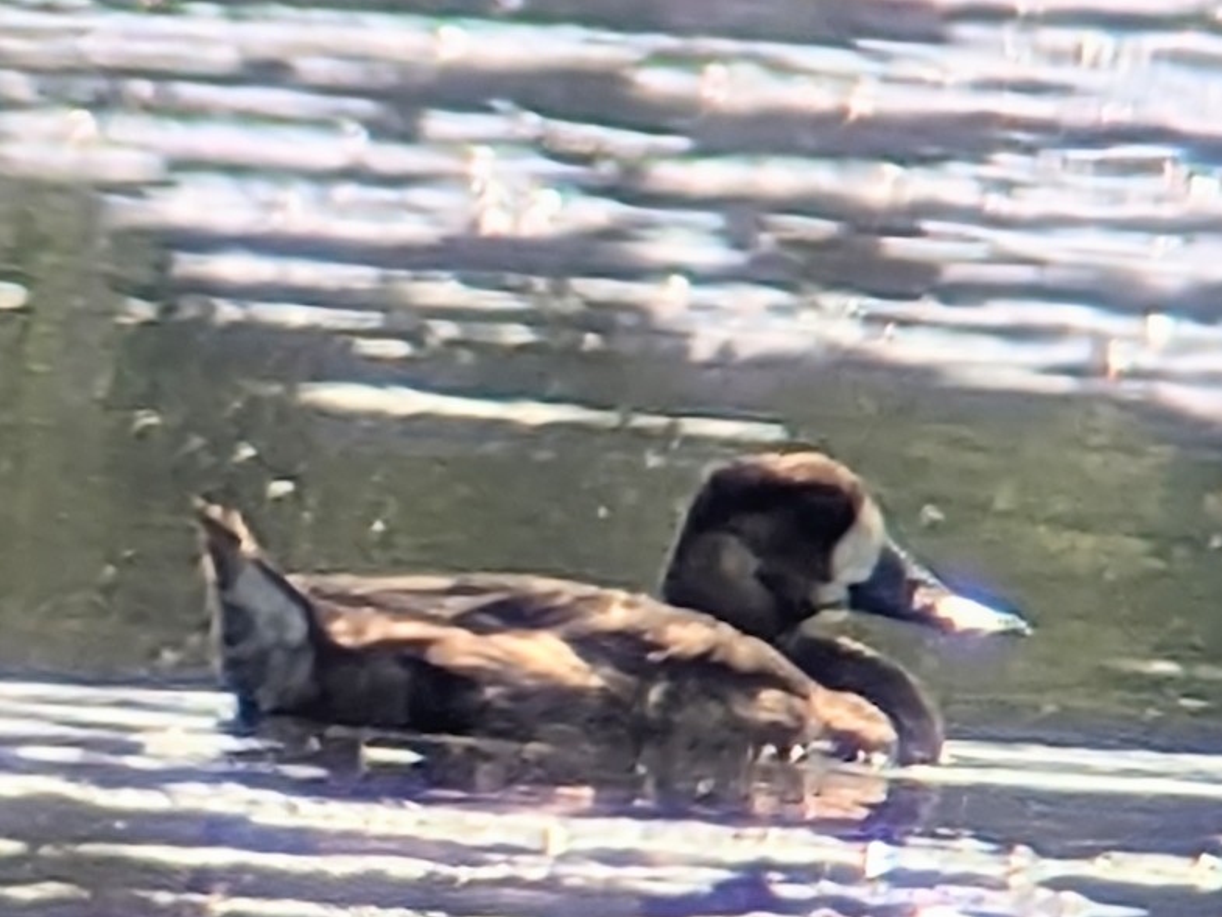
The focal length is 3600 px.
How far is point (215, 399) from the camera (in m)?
1.53
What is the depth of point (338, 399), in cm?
152.7
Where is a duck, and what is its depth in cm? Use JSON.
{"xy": [611, 640], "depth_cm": 156.2}
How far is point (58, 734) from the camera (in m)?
1.55
